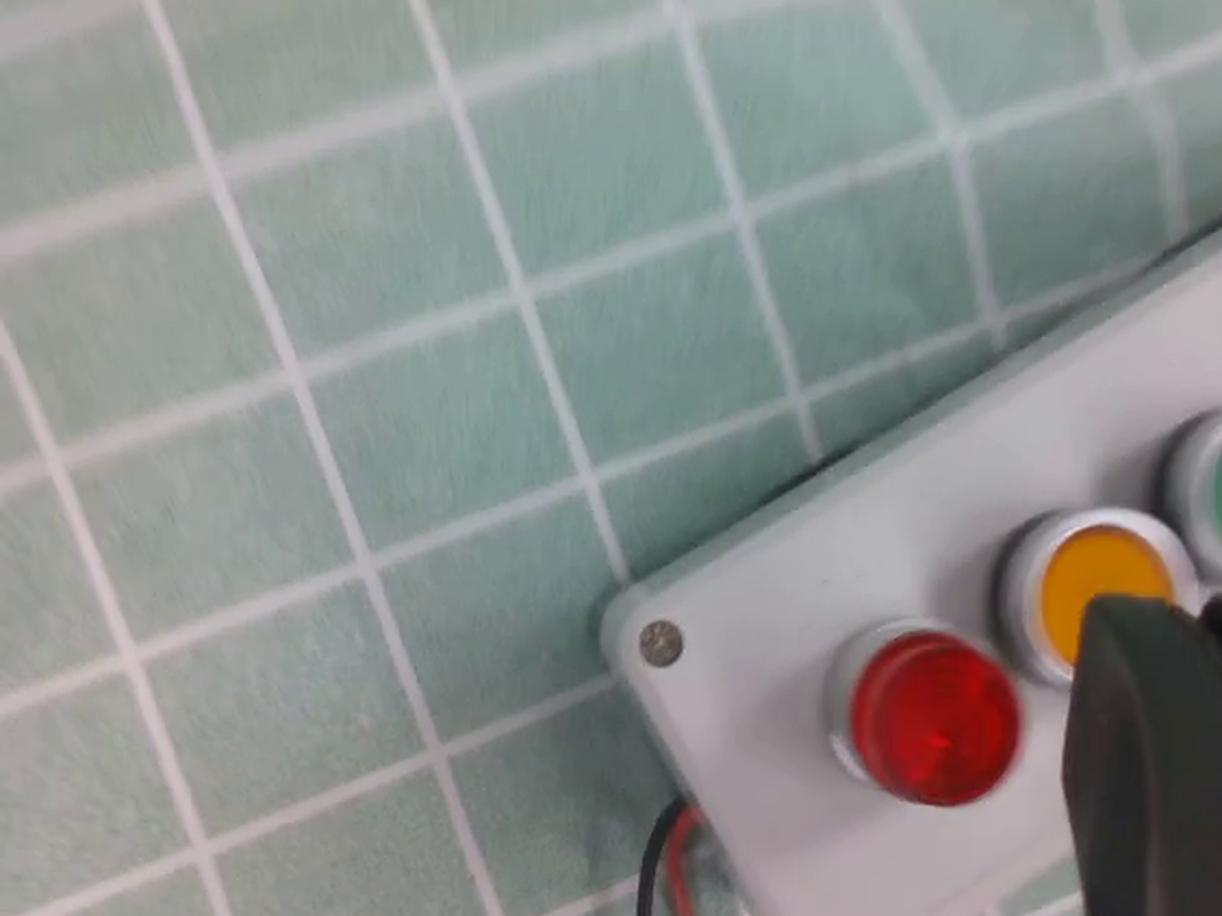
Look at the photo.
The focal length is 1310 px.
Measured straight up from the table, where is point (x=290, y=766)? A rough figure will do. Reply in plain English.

Its height is 0 centimetres.

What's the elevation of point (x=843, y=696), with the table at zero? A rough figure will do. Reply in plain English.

It's 7 centimetres up.

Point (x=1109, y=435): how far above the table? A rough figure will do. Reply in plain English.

Its height is 6 centimetres.

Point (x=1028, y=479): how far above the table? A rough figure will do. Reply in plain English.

It's 6 centimetres up.

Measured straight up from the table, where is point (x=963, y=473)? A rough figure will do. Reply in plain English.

Its height is 6 centimetres.

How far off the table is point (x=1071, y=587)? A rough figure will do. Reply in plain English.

It's 8 centimetres up.

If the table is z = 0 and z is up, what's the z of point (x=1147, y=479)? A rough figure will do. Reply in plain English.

It's 7 centimetres up.

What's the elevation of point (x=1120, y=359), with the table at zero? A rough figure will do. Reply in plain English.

Its height is 6 centimetres.

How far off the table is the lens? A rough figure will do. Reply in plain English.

It's 27 centimetres up.

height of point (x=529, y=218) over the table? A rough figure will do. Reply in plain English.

Its height is 0 centimetres.

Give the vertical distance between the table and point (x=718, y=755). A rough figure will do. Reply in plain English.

It's 6 centimetres up.

